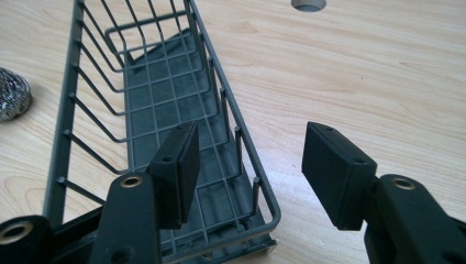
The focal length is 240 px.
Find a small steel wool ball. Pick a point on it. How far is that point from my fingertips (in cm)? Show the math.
Where the fingertips would meet: pixel (251, 150), depth ~ 11.2 cm
Small steel wool ball: pixel (12, 101), depth ~ 24.8 cm
Ahead = object depth - fingertip depth = 24.8 - 11.2 = 13.6 cm
Right of the fingertips ~ -23.8 cm
Down from the fingertips ~ -4.1 cm
Straight-line distance = sqrt(ahead**2 + right**2 + down**2) = sqrt(13.6**2 + (-23.8)**2 + (-4.1)**2) = 27.7 cm
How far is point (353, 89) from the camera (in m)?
0.247
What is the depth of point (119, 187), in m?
0.066
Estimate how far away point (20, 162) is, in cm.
23.1
